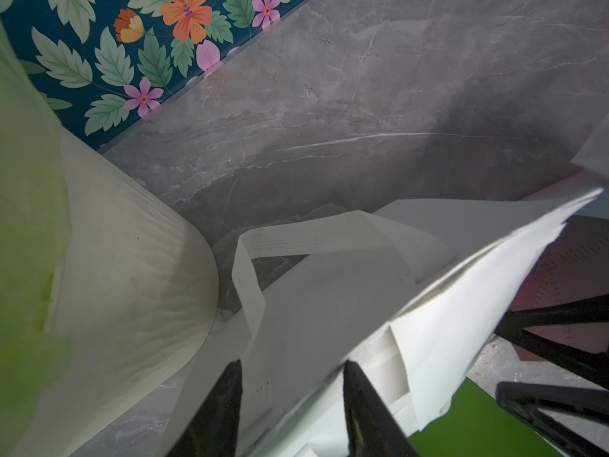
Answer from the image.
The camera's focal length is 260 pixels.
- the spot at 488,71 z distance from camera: 40.1 centimeters
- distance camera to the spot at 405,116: 39.0 centimeters
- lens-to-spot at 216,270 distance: 33.5 centimeters
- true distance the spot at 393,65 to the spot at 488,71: 14.2 centimeters
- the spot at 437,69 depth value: 40.6 centimeters
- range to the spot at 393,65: 41.0 centimeters
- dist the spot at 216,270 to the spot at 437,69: 43.7 centimeters
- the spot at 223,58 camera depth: 44.6 centimeters
